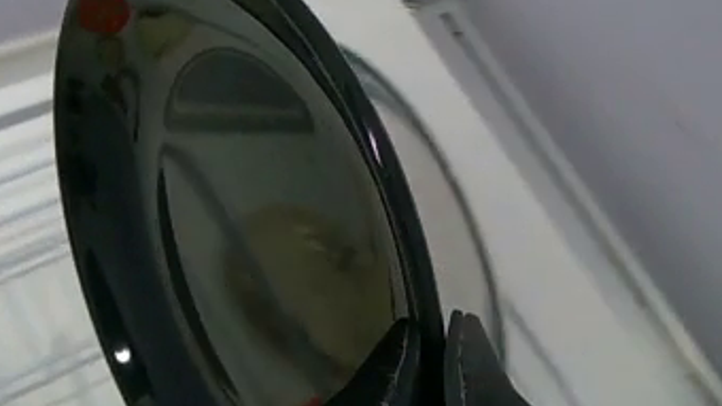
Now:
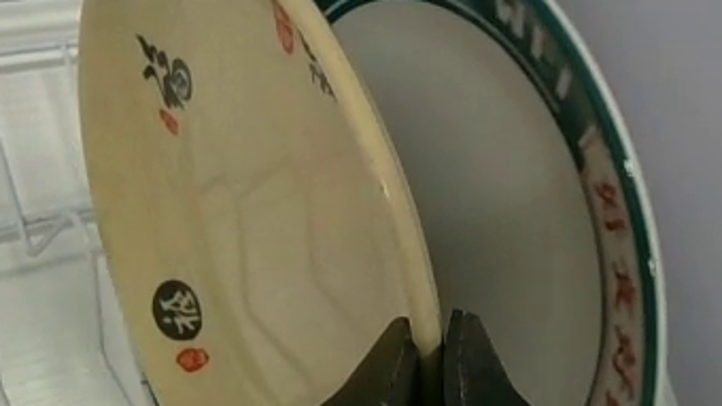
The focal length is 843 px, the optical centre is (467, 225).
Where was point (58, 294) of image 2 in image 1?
hidden
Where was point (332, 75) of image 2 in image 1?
moved
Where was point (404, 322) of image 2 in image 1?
on the gripper
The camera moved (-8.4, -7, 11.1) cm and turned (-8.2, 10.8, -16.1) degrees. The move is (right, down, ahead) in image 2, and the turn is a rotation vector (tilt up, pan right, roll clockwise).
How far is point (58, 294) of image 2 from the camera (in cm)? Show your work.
Same point in image 1: hidden, so can't triangulate
Depth ≈ 29.9 cm
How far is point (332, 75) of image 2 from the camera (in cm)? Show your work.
Same point in image 1: it moved, so can't triangulate
Depth ≈ 13.1 cm
